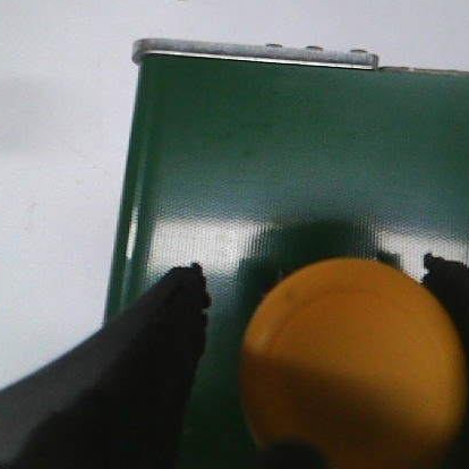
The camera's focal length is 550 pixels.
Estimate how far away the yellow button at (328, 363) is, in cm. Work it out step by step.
Real span ≈ 3.9 cm
Edge pixels: (241, 363), (463, 363)
Span in pixels = 463 - 241 = 222 px
Depth = focal length * real span / span in pixels = 550 * 3.9 / 222 = 9.7 cm
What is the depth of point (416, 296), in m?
0.103
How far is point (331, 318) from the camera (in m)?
0.100
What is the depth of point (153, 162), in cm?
17.5
